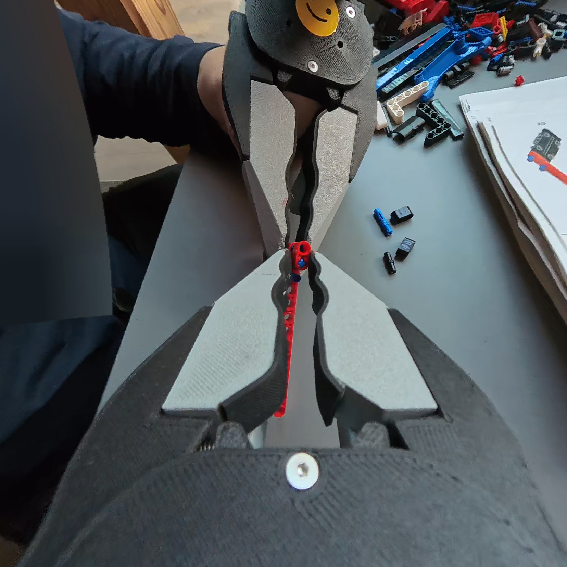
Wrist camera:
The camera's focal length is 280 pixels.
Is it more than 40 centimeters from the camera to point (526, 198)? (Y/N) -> N.
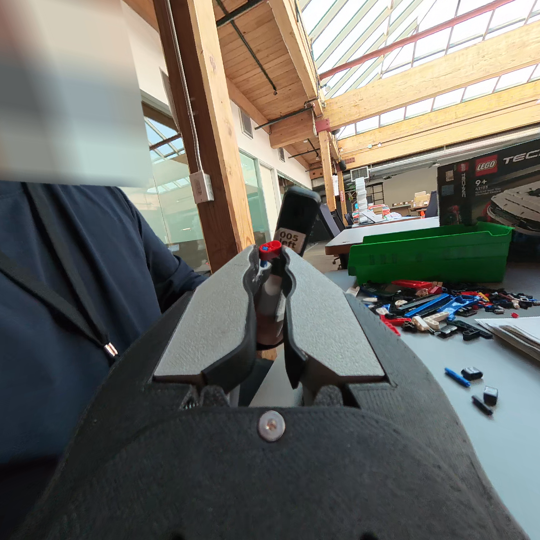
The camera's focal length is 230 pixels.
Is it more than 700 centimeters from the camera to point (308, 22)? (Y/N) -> N.
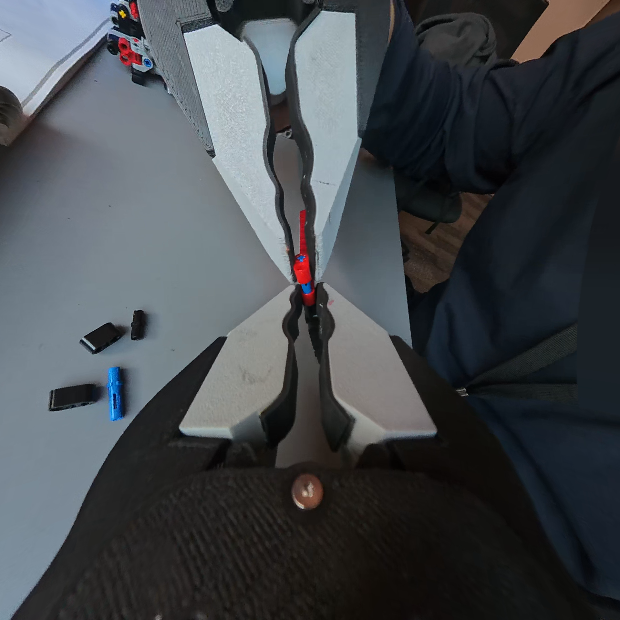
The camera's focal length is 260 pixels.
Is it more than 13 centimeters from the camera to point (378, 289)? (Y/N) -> Y.
